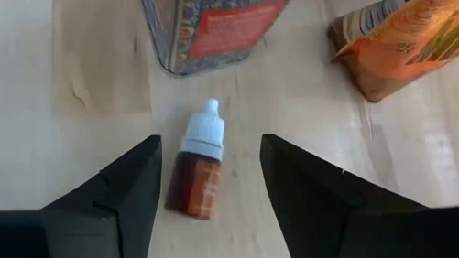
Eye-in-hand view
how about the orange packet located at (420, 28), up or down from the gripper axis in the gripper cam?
up
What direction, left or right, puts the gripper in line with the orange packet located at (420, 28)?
right
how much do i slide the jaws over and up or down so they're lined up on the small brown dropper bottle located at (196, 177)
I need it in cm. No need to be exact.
left by 1 / down by 1
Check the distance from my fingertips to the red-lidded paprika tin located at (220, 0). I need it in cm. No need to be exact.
5
